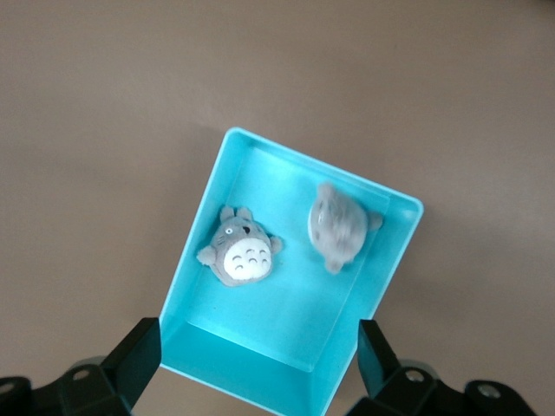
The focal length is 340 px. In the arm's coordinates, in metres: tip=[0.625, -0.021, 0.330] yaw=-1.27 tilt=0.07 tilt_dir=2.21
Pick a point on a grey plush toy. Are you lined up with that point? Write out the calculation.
Grey plush toy: pixel (238, 255)
Going straight down, the gripper lands at: (289, 228)
Offset right in the image: about -0.064 m
Offset up in the image: about -0.023 m
Image right, in the arm's axes = (cos(yaw), sin(yaw)) = (cos(-1.27), sin(-1.27)) = (0.296, -0.955)
Image up, in the arm's axes = (-sin(yaw), cos(yaw)) = (0.955, 0.296)
Move = offset right * image right + offset up * image up = -0.064 * (0.296, -0.955) + (-0.023) * (0.955, 0.296) = (-0.041, 0.054) m
Goal = tip + move = (0.625, -0.021) + (-0.041, 0.054) = (0.584, 0.033) m
Distance to move = sqrt((-0.041)^2 + 0.054^2) = 0.068 m
Lined up (within 0.02 m)? 0.068 >= 0.02, so no
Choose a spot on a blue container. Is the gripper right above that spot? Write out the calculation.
Blue container: pixel (270, 341)
Going straight down, the gripper lands at: (289, 228)
Offset right in the image: about -0.032 m
Offset up in the image: about -0.181 m
Image right, in the arm's axes = (cos(yaw), sin(yaw)) = (cos(-1.27), sin(-1.27)) = (0.296, -0.955)
Image up, in the arm's axes = (-sin(yaw), cos(yaw)) = (0.955, 0.296)
Move = offset right * image right + offset up * image up = -0.032 * (0.296, -0.955) + (-0.181) * (0.955, 0.296) = (-0.182, -0.023) m
Goal = tip + move = (0.625, -0.021) + (-0.182, -0.023) = (0.443, -0.044) m
Distance to move = sqrt((-0.182)^2 + (-0.023)^2) = 0.183 m
Lined up (within 0.02 m)? 0.183 >= 0.02, so no
